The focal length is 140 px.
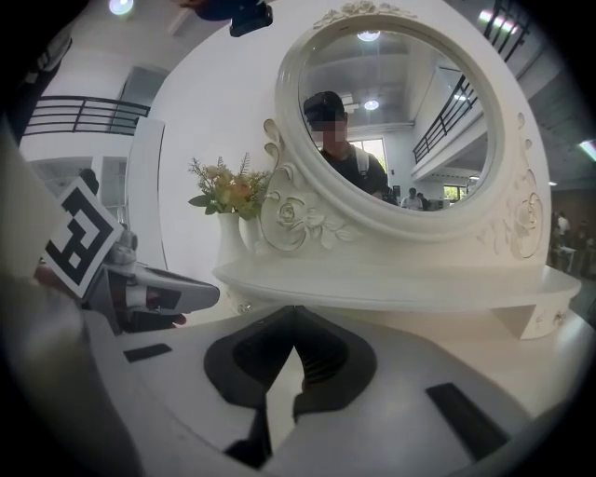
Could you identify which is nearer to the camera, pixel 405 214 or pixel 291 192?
pixel 405 214

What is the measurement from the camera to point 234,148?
34.6 cm

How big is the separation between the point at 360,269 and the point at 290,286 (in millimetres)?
131

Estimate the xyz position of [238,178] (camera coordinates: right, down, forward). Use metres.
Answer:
(-0.132, -0.130, 0.289)

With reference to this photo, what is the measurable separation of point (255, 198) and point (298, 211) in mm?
126

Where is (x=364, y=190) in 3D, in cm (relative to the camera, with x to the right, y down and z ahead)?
(11.8, -8.1, 22.9)

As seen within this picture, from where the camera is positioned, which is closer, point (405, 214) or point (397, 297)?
point (397, 297)

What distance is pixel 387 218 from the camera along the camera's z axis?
0.201 meters

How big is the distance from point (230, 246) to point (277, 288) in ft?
0.695

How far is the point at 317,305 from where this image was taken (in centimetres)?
15.3

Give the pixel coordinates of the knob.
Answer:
(243, 306)

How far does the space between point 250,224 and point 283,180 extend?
0.175 metres

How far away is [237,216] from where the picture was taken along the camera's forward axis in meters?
0.336

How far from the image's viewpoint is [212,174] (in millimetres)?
283

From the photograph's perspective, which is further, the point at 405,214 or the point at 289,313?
the point at 405,214

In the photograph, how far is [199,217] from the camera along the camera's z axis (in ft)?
1.639

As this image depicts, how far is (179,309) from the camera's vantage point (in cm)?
10.1

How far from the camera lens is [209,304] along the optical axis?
0.428ft
